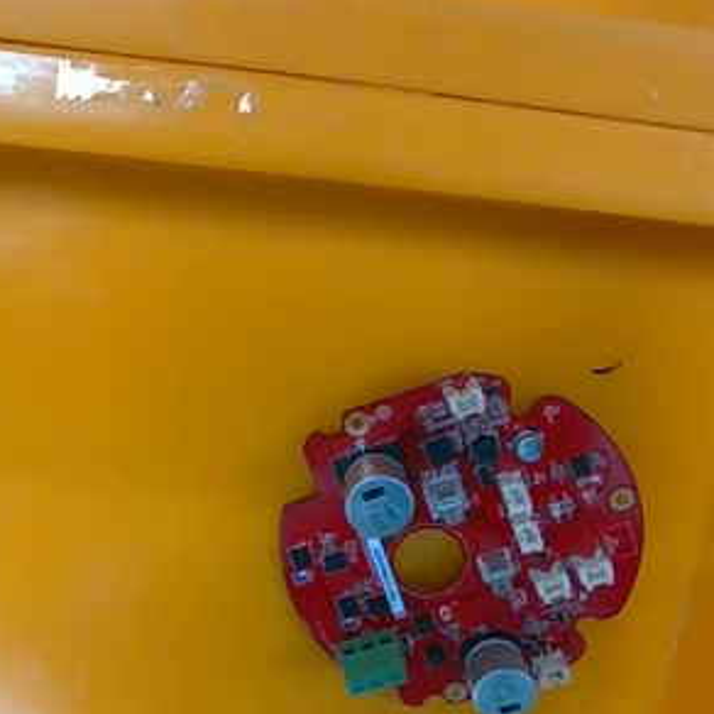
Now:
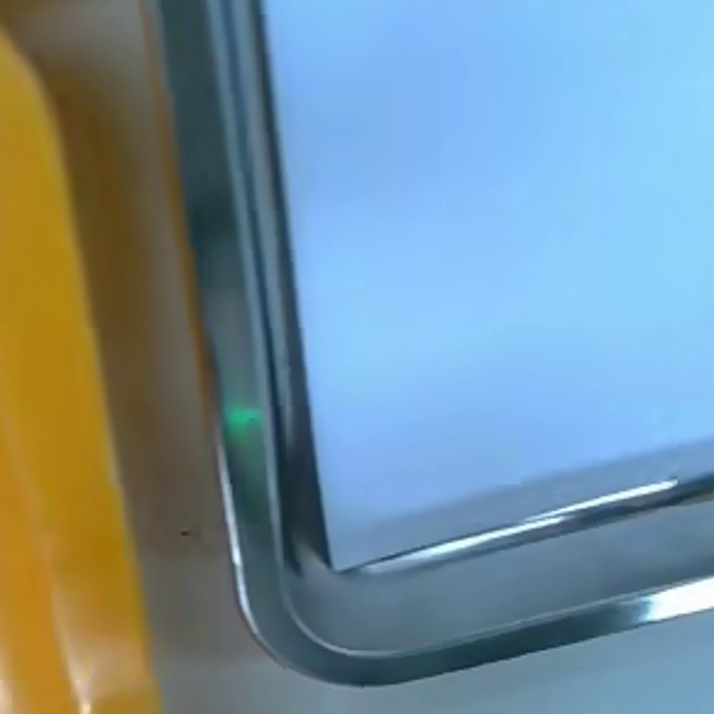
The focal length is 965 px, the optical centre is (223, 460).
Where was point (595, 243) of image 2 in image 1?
out of view
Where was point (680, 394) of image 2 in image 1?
out of view
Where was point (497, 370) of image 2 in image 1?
out of view
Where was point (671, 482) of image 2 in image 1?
out of view
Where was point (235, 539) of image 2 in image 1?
out of view
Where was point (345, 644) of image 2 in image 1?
out of view
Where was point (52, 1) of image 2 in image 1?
out of view
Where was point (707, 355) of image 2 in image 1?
out of view
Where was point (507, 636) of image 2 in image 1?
out of view
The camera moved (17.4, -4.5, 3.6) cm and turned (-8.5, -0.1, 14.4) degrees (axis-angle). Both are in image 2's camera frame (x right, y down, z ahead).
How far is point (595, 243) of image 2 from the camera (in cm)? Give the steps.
In image 1: out of view, so can't triangulate
Depth: about 22.5 cm
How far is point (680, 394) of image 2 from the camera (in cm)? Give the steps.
In image 1: out of view, so can't triangulate
Depth: about 24.9 cm
